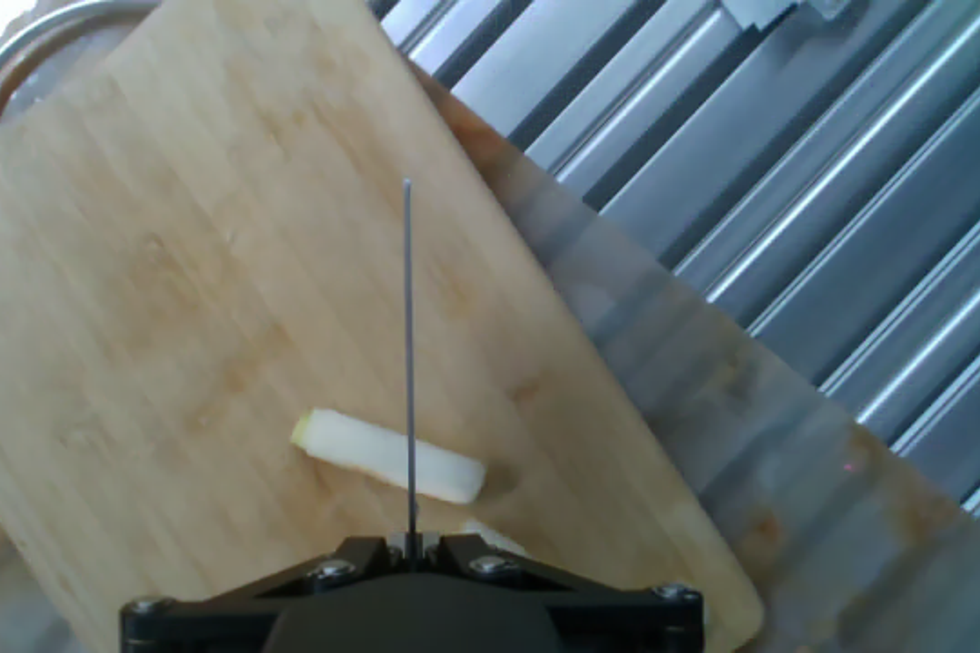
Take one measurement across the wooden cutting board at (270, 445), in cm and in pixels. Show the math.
Physical size ≈ 23.3 cm
Opposite edges: (49, 594), (537, 267)
Apparent size = √((537 − 49)² + (594 − 267)²) = 587 px
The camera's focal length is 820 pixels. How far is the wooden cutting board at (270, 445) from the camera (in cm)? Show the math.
Distance from the camera = focal length × physical size ÷ apparent size = 820 × 23.3 ÷ 587 = 32.5 cm
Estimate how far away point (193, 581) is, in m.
0.326
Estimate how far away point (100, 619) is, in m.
0.327
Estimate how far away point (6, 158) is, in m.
0.321
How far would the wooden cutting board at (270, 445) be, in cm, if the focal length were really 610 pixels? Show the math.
Distance from the camera = focal length × physical size ÷ apparent size = 610 × 23.3 ÷ 587 = 24.2 cm
